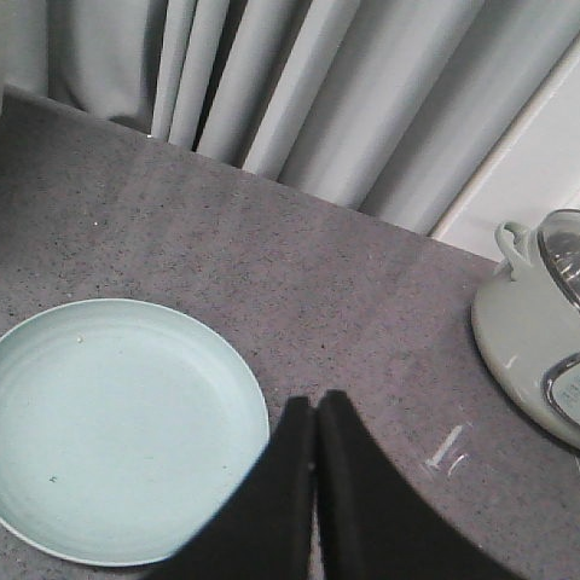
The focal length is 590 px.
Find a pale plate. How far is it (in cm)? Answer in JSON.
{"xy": [112, 419], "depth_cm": 41.2}
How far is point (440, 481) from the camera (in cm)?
50.7
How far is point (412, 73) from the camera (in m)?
0.64
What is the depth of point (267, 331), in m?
0.54
